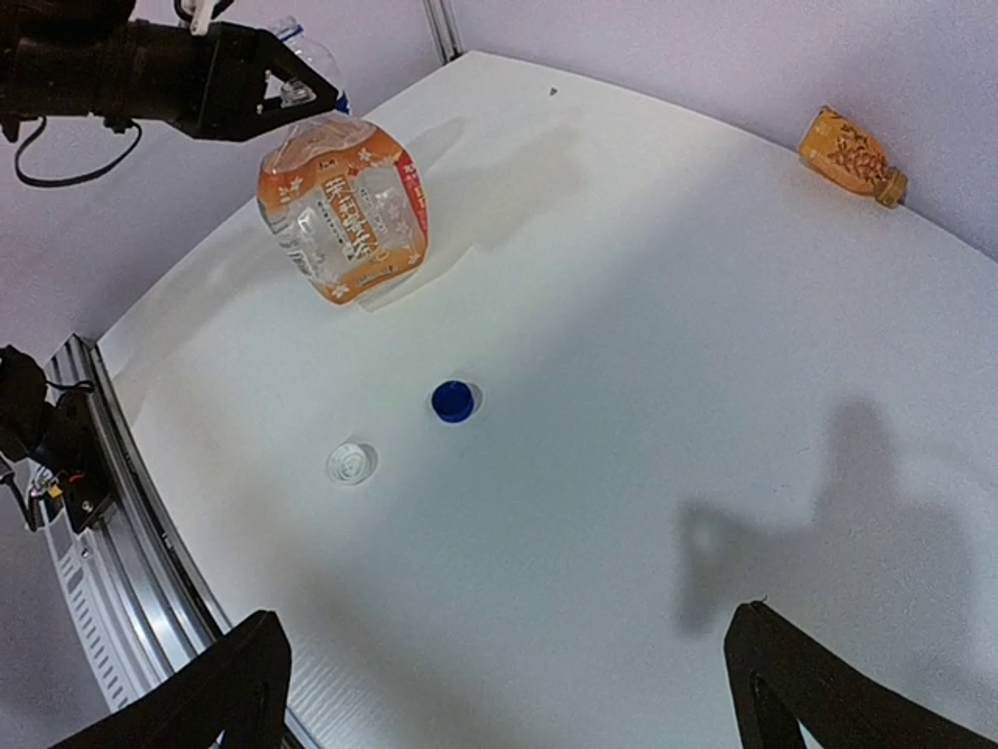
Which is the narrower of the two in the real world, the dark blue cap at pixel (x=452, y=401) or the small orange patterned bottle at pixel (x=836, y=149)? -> the dark blue cap
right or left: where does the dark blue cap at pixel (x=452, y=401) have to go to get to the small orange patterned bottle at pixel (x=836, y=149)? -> right
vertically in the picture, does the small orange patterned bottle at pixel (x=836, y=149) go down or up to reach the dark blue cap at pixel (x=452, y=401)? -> down
